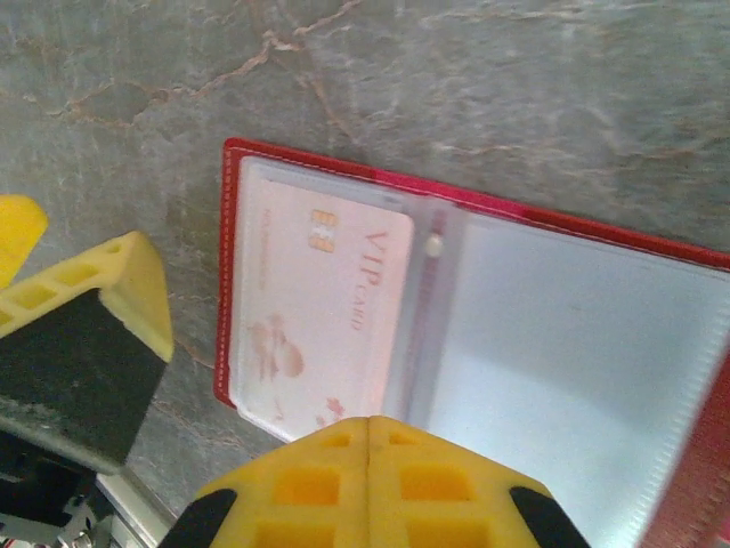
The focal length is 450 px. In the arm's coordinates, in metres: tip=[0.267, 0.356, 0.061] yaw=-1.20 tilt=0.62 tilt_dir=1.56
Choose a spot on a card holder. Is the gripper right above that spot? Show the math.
Card holder: at (513, 212)
Going straight down, the gripper lands at: (448, 369)
Error right in the picture ~ 0.015 m
Error up in the picture ~ 0.044 m
Picture right, in the arm's axes = (cos(yaw), sin(yaw)) = (cos(-1.20), sin(-1.20)) = (0.362, -0.932)
Picture up, in the arm's axes = (-sin(yaw), cos(yaw)) = (0.932, 0.362)
Move = error right * picture right + error up * picture up = 0.015 * (0.362, -0.932) + 0.044 * (0.932, 0.362) = (0.046, 0.002) m
Goal = tip + move = (0.267, 0.356) + (0.046, 0.002) = (0.313, 0.358) m
Distance to move = sqrt(0.046**2 + 0.002**2) = 0.046 m
Lined up (within 0.02 m)? 0.046 >= 0.02, so no
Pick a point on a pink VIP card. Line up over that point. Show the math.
Pink VIP card: at (332, 309)
Going straight down, the gripper lands at: (448, 369)
Error right in the picture ~ -0.037 m
Error up in the picture ~ 0.011 m
Picture right, in the arm's axes = (cos(yaw), sin(yaw)) = (cos(-1.20), sin(-1.20)) = (0.362, -0.932)
Picture up, in the arm's axes = (-sin(yaw), cos(yaw)) = (0.932, 0.362)
Move = error right * picture right + error up * picture up = -0.037 * (0.362, -0.932) + 0.011 * (0.932, 0.362) = (-0.003, 0.038) m
Goal = tip + move = (0.267, 0.356) + (-0.003, 0.038) = (0.264, 0.394) m
Distance to move = sqrt((-0.003)**2 + 0.038**2) = 0.038 m
Already lined up (within 0.02 m)? 0.038 >= 0.02, so no
